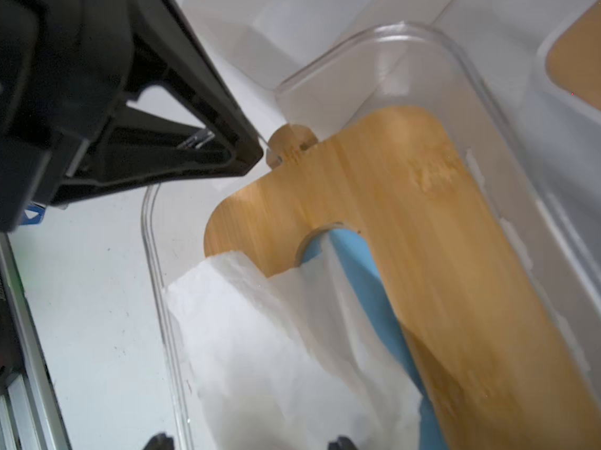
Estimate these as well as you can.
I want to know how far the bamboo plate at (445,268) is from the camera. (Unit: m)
0.127
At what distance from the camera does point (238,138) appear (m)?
0.130
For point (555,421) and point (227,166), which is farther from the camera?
point (227,166)
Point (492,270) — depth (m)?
0.123
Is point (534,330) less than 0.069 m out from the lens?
No.
